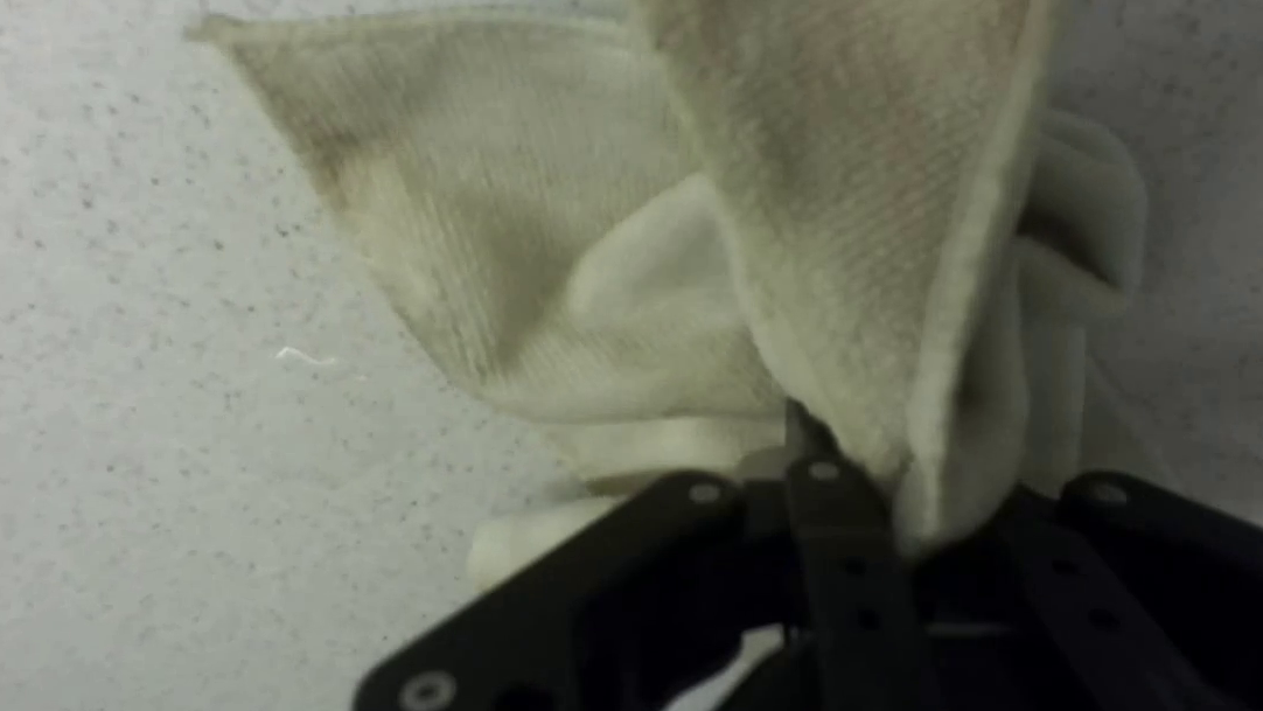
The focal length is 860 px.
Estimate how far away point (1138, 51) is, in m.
0.16
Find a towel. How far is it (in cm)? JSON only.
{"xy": [732, 203], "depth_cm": 14.2}
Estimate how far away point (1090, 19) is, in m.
0.16
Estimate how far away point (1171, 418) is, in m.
0.20
